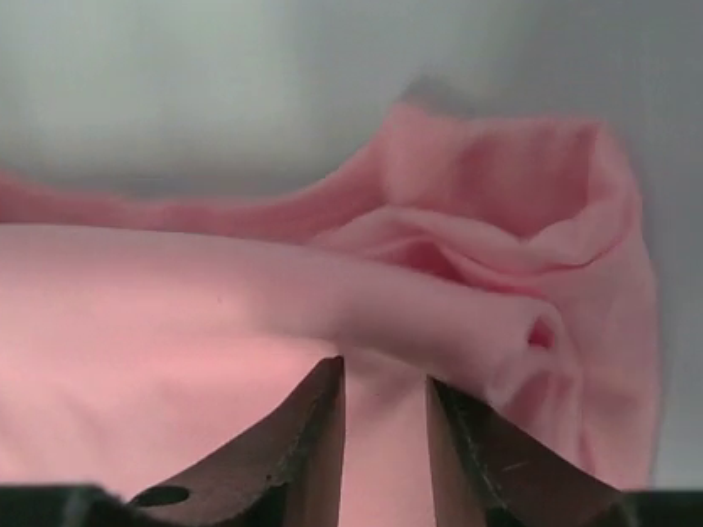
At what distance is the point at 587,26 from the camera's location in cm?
11.8

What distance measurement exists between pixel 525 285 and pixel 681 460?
5.3 centimetres

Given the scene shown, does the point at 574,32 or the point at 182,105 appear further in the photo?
the point at 182,105

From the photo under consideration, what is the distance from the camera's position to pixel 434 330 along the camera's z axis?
0.141 metres

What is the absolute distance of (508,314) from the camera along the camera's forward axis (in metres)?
0.137

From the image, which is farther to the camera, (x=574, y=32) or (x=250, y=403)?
(x=250, y=403)

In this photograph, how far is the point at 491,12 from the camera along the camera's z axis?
124mm

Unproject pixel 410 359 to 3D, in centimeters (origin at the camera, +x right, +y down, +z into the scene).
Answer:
(1.4, 2.2, 14.6)

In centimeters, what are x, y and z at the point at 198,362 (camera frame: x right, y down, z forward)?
(-4.4, 2.9, 19.1)

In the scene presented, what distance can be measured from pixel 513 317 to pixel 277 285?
2.33 inches

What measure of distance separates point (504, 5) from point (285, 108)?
56mm

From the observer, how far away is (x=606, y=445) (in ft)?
0.465

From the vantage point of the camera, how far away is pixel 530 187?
0.140 meters

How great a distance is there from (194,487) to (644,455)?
10.7 cm

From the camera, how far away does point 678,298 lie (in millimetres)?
126

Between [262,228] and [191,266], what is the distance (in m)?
0.022

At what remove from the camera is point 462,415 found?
11.8 cm

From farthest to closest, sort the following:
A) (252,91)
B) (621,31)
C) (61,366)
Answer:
(61,366) > (252,91) > (621,31)

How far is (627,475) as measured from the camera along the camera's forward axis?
0.466ft

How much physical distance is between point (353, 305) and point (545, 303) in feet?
0.142

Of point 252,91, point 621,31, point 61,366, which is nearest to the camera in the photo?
point 621,31

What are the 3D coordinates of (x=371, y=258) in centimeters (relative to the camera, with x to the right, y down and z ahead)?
(0.5, -0.1, 15.5)
